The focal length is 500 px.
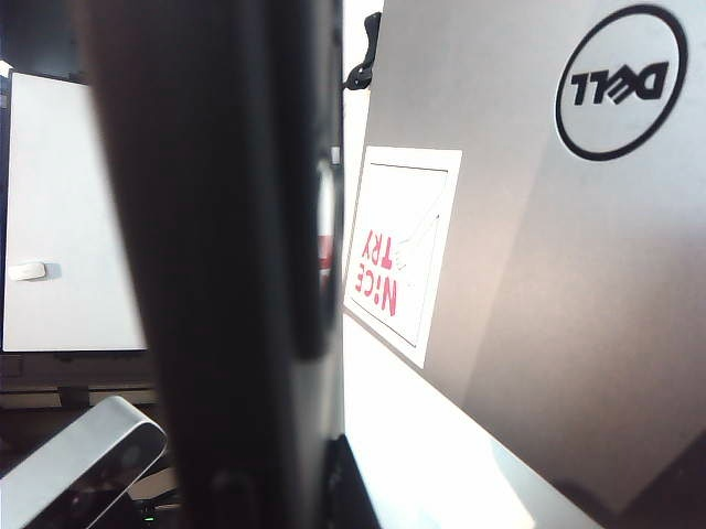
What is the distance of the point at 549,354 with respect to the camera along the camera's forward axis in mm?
152

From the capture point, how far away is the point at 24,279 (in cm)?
231.4

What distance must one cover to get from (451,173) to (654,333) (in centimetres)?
10.4

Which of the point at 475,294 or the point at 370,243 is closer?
the point at 475,294

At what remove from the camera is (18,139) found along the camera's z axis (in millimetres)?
2195

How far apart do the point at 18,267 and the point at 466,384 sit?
104.15 inches

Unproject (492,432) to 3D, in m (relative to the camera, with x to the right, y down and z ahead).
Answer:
(0.046, 0.059, 0.175)

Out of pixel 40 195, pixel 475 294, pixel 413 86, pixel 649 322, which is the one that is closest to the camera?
pixel 649 322

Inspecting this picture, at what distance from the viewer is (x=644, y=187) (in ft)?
0.41

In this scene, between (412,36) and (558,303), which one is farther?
(412,36)

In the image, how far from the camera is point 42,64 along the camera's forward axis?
2684mm

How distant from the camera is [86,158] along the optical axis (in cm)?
226.4

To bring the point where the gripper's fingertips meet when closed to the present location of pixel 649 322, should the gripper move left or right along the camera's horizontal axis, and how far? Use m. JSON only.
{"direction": "right", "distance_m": 0.080}

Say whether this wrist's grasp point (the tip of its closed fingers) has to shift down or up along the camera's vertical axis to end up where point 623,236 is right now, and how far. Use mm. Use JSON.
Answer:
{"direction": "up", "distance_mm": 44}

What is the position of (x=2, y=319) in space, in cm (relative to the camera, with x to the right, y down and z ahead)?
(-165.5, 26.1, 233.3)

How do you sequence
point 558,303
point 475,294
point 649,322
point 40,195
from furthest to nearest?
1. point 40,195
2. point 475,294
3. point 558,303
4. point 649,322

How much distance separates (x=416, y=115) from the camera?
9.20 inches

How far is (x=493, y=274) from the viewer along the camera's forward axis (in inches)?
6.95

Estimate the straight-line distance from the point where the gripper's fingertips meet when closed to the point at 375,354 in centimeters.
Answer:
20.5

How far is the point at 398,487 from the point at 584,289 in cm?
16.9

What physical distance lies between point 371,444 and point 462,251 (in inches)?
6.02

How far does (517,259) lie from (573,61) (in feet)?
0.20

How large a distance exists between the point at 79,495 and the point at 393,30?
246 mm

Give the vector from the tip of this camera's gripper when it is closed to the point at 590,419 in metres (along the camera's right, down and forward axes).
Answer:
(0.072, 0.005, 0.041)

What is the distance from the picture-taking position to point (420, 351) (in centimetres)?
21.7

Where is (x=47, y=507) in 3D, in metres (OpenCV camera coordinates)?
(-0.098, 0.077, 0.157)

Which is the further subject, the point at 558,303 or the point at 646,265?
the point at 558,303
